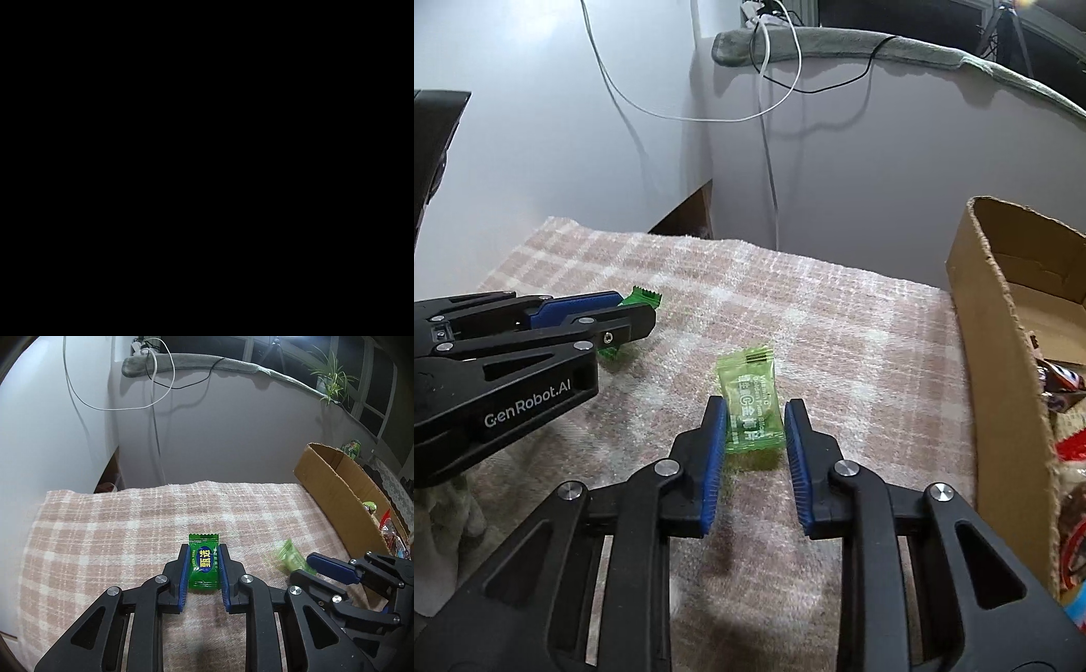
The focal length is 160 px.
The segment joining the light green packet @ column 290, row 557 and the dark green candy packet @ column 204, row 562 has a length of 3.0 inches.
Relative to the camera, the checked cloth @ column 103, row 537 sits at a depth of 5.0 inches.
In this image, the surface at column 185, row 478 is behind the surface at column 182, row 631 by roughly 22.4 inches.
The surface at column 208, row 449 appears at a camera distance of 22.4 inches.
In this photo, of the surface at column 83, row 454 and the dark green candy packet @ column 204, row 562, the more distant one is the surface at column 83, row 454.
The z-distance from the camera to the light green packet @ column 290, row 557 is 4.7 inches.
In this photo, of the surface at column 115, row 561 and the surface at column 154, row 470, the one closer to the camera is the surface at column 115, row 561.
Taking depth into account, the surface at column 208, row 449 and the surface at column 185, row 478 are 6.4 inches apart.
